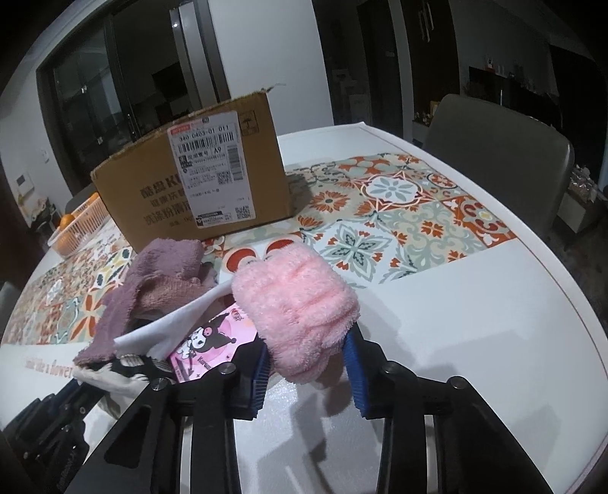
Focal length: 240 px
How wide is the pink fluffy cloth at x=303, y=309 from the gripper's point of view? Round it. Approx. 5 centimetres.
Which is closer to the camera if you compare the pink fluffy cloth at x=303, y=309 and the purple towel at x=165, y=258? The pink fluffy cloth.
